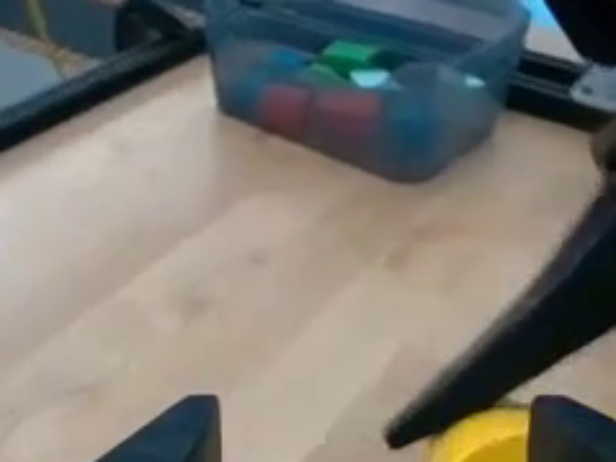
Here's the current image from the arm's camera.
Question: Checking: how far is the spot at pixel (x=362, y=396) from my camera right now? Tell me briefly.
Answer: Looks like 14.7in.

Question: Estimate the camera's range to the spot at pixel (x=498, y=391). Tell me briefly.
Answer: The spot at pixel (x=498, y=391) sits about 5.8in away.

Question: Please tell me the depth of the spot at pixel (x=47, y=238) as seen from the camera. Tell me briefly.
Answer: Estimated at 18.4in.

